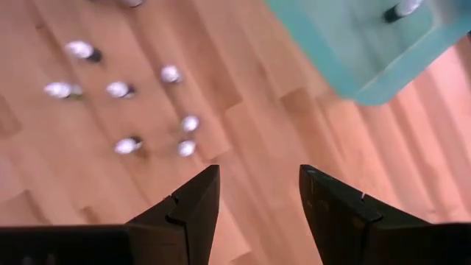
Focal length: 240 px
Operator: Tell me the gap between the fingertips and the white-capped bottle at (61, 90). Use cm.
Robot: 27.2 centimeters.
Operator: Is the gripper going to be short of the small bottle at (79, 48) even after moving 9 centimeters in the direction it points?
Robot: Yes.
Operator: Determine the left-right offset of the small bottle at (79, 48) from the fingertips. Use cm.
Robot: Left: 18.8 centimeters.
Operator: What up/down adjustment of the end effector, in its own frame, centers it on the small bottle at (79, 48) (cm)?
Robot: Up: 5.2 centimeters.
